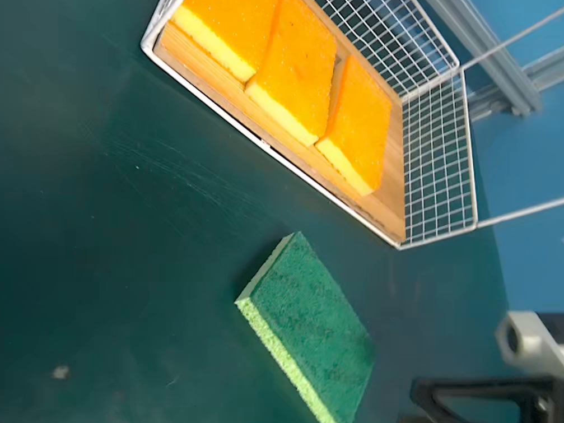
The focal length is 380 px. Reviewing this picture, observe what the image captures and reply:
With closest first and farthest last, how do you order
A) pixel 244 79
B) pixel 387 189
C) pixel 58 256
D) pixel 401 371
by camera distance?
1. pixel 58 256
2. pixel 244 79
3. pixel 401 371
4. pixel 387 189

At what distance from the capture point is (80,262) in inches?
7.00

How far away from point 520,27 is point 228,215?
0.546m

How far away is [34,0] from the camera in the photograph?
0.626ft

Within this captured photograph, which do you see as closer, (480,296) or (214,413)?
(214,413)

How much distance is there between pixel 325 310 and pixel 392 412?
123 millimetres

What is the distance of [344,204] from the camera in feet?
1.109

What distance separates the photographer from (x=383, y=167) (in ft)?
1.254

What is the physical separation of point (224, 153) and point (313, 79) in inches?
3.71

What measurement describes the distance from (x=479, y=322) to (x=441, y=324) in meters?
0.100

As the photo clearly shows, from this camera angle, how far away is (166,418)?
19.0 centimetres

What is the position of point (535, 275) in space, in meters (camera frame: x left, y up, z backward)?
(-0.364, -0.087, -0.582)

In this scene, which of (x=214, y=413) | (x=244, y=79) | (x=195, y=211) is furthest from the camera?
(x=244, y=79)

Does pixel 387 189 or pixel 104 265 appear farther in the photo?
pixel 387 189

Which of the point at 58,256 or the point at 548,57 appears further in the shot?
the point at 548,57

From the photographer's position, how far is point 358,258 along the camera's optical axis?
34.0 centimetres

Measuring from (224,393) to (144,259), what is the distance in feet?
0.284

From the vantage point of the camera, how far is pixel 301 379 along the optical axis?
0.242 meters

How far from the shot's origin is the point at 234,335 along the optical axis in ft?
0.759

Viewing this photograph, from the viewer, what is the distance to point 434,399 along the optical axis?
0.253m

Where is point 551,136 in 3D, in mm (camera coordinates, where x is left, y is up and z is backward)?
(-408, 107, -613)

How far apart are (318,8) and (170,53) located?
196mm

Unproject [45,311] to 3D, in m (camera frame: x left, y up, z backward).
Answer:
(0.108, -0.043, -0.163)
